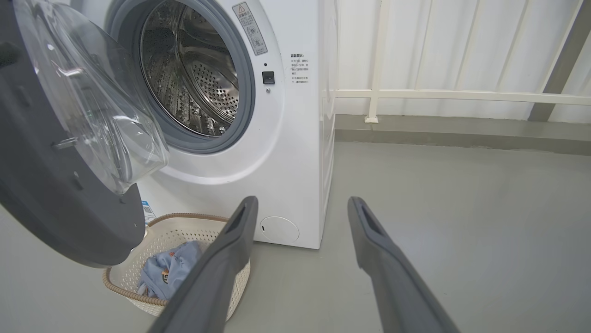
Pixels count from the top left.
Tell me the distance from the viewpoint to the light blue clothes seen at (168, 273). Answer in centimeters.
The light blue clothes seen at (168, 273) sits about 51.3 centimeters away.

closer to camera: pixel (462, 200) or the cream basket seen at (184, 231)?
The cream basket seen at (184, 231) is nearer.

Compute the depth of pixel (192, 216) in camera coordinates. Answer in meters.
Somewhere near 0.593 meters.

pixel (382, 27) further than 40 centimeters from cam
Yes

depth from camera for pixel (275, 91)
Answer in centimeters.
Looks like 41.5 centimeters.

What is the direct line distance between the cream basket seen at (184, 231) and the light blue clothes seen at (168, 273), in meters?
Straight line: 0.121 meters.

